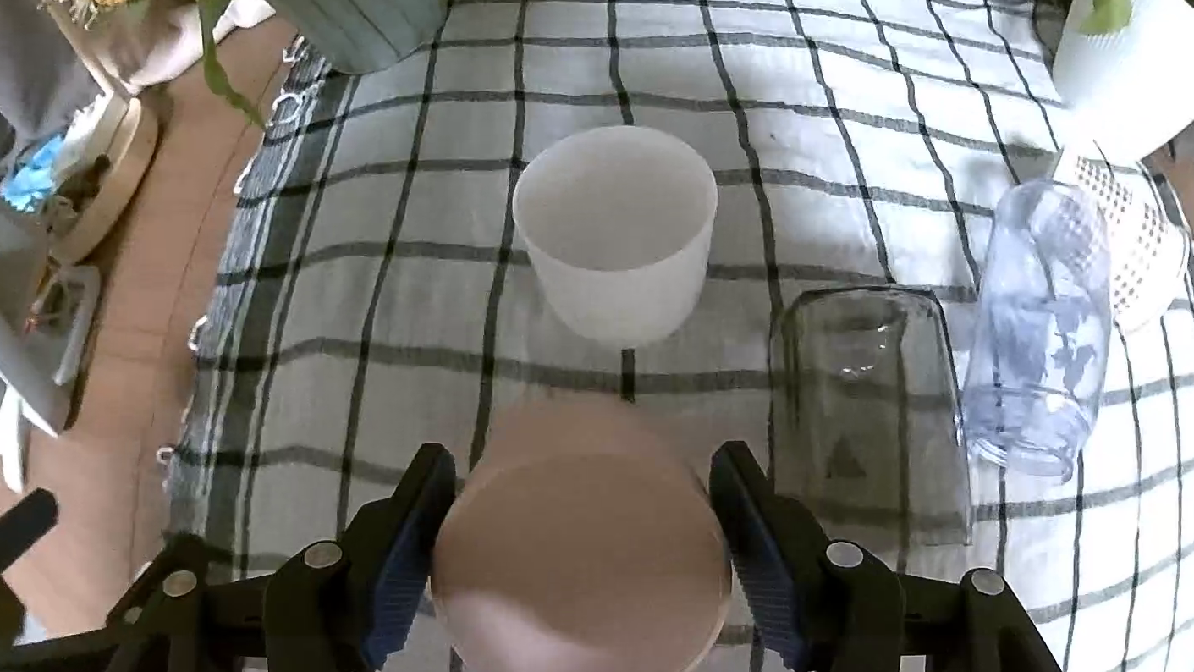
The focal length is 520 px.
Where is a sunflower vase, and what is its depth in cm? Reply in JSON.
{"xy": [364, 8], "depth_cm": 25.5}
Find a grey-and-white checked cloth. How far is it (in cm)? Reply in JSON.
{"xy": [853, 66], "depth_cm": 25.8}
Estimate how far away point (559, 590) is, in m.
0.081
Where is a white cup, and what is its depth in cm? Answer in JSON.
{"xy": [613, 211], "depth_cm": 16.8}
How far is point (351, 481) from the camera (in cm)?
20.7
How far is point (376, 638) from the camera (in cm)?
6.1
